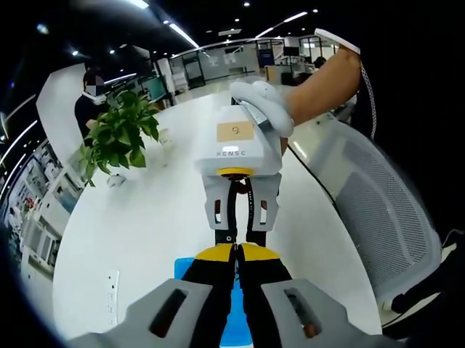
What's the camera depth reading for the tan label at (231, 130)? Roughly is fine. I'd say 10 cm.
